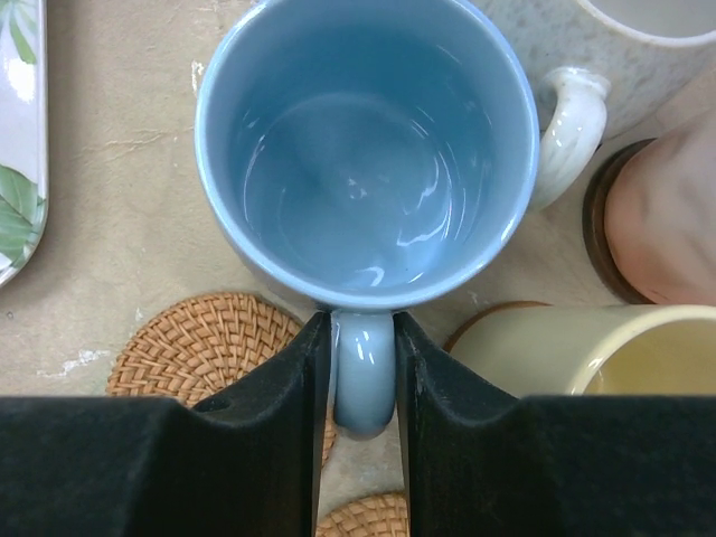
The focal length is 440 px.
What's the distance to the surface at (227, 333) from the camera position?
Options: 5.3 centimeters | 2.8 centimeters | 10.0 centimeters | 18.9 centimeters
18.9 centimeters

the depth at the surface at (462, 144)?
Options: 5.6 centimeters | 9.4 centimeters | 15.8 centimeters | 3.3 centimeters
15.8 centimeters

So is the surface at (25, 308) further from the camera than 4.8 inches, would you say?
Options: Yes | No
Yes

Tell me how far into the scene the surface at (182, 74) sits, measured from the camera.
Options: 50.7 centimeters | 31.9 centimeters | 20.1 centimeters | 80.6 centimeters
20.1 centimeters

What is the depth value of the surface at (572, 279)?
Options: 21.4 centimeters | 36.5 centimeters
21.4 centimeters

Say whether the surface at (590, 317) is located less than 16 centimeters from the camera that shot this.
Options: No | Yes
Yes

